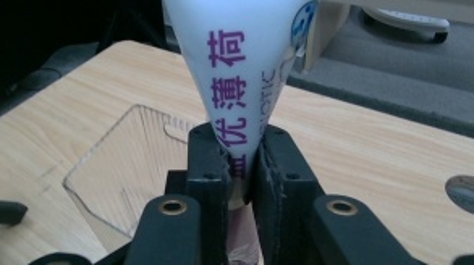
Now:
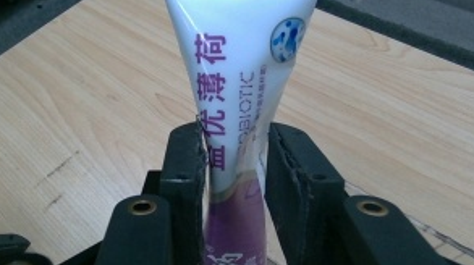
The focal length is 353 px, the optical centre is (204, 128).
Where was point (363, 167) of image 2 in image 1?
hidden
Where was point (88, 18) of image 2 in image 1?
[72, 85]
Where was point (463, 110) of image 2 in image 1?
[313, 118]
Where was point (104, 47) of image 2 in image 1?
[81, 101]
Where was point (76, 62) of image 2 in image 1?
[62, 111]
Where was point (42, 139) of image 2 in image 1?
[38, 157]
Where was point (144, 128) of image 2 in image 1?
[106, 145]
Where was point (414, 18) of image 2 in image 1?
[353, 83]
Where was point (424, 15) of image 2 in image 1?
[360, 80]
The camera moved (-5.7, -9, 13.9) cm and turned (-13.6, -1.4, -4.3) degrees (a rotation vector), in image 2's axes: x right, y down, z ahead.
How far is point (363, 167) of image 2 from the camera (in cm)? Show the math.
In image 1: hidden, so can't triangulate
Depth ≈ 25.6 cm
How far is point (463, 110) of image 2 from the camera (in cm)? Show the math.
In image 1: (313, 118)
Lens distortion: small
Corrected for the turn = (313, 118) rotated by (13.6, 1.4, 4.3) degrees = (330, 41)
Parallax in x = 330 − 463 = -133 px
Pixels from centre = 330 − 204 = 126 px
Depth = (focal length × move right − pixels from centre × move ahead) ÷ parallax = (353 × (-5.7) − 126 × 13.9) ÷ (-133) = (-2012.1 − 1751.4) ÷ (-133) = -3763.5 ÷ (-133) = 28.3 cm
